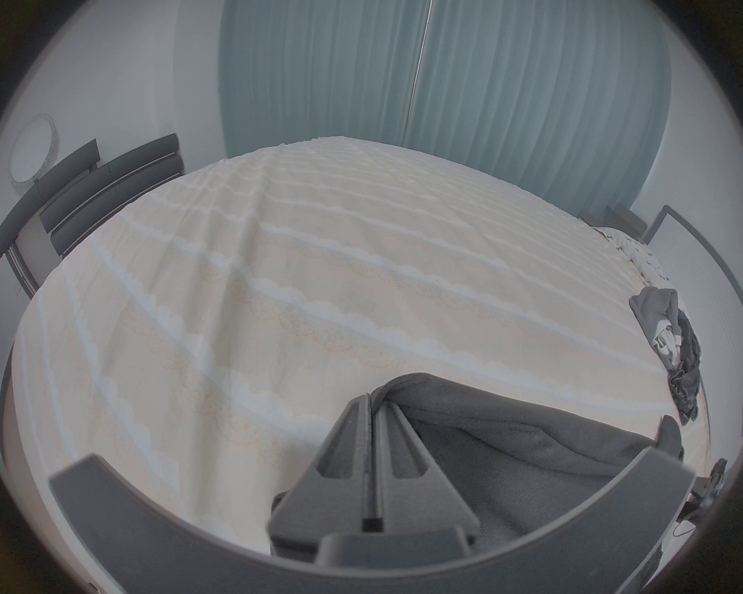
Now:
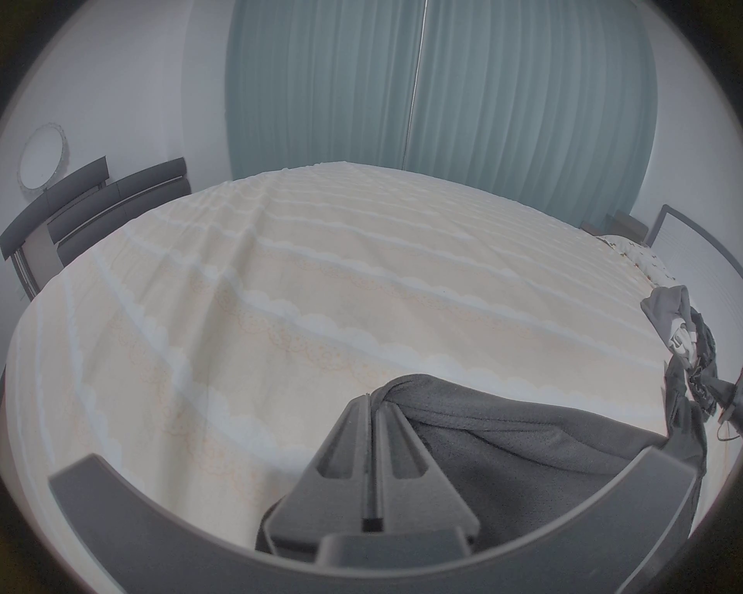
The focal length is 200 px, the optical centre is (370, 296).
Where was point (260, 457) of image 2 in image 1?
[279, 426]
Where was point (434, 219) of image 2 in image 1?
[432, 205]
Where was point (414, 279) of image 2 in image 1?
[409, 267]
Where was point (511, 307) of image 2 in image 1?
[497, 298]
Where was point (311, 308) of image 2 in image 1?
[316, 295]
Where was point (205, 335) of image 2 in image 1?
[221, 322]
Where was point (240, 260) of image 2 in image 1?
[246, 247]
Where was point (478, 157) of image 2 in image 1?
[481, 139]
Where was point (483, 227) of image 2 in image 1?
[480, 214]
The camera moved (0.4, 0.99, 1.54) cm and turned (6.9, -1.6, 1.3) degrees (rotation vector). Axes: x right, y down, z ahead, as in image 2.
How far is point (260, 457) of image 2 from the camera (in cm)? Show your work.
Same point in image 1: (279, 426)
Lens distortion: too large to triangulate
Depth ≈ 6.5 cm
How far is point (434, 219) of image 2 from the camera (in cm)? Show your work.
Same point in image 1: (432, 205)
Lens distortion: too large to triangulate
Depth ≈ 31.3 cm
